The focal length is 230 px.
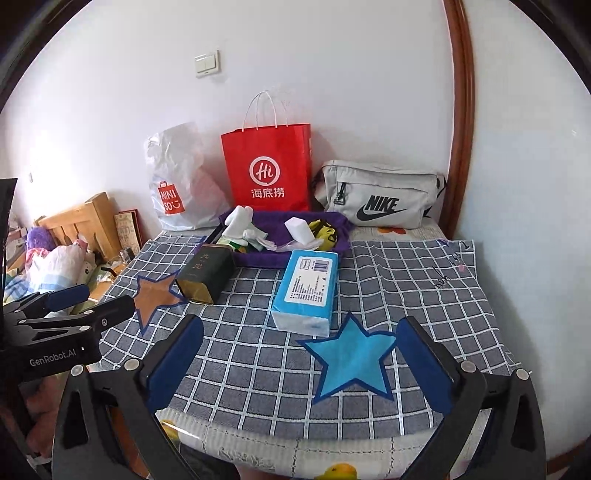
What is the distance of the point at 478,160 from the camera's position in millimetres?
499

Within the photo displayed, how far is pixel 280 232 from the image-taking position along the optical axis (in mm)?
617

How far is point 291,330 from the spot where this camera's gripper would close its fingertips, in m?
0.247

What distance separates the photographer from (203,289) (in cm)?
39.4

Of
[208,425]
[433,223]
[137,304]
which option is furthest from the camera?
[433,223]

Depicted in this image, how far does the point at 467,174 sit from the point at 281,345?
74.1 centimetres

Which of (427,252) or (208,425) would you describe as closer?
(208,425)

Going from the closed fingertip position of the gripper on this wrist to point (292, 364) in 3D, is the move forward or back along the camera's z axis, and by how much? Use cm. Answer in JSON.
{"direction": "forward", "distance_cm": 18.3}

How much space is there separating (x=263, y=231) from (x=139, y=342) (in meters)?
0.426

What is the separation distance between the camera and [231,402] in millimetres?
261

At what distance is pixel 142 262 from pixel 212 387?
441mm

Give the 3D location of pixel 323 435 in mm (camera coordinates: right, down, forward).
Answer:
(29, 235, 218)

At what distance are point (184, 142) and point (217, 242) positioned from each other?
287mm

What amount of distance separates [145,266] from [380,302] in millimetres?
590

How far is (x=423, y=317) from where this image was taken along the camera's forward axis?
14.14 inches

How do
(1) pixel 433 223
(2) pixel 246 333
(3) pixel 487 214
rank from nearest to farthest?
(2) pixel 246 333, (3) pixel 487 214, (1) pixel 433 223

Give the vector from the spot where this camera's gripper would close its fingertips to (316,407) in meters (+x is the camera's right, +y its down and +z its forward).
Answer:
(0.021, 0.172, 0.123)

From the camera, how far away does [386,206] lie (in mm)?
577

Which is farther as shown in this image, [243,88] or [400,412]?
[243,88]

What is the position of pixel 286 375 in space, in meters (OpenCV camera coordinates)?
(-0.021, 0.182, 0.299)

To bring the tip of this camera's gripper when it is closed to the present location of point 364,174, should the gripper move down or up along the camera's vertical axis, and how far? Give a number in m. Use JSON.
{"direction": "up", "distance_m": 0.242}

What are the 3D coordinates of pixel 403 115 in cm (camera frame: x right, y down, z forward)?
(31.6, -41.9, 55.8)

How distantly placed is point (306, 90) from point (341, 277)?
53.9cm

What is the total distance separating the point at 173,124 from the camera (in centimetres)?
61.9

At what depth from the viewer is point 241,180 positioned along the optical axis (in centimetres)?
61.4

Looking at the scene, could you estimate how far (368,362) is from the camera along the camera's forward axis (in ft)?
0.984

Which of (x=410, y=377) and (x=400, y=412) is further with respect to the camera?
(x=410, y=377)
